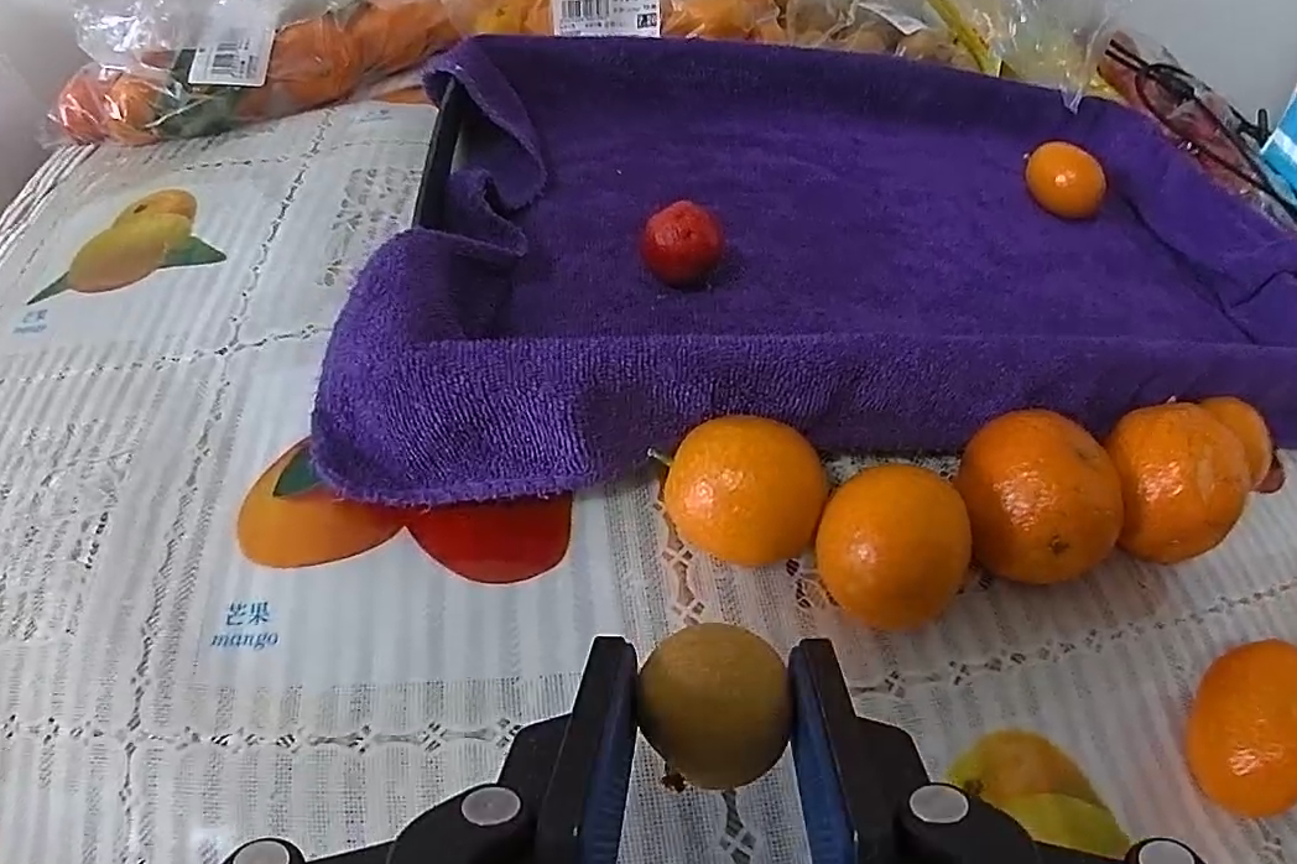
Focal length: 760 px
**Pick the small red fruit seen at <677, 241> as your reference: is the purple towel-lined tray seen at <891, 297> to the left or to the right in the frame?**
right

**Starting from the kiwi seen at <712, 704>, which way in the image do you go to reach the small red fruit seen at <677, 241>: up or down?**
up

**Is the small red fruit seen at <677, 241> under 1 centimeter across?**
No.

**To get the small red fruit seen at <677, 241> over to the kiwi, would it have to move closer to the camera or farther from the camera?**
closer

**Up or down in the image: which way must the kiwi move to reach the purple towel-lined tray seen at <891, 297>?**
up

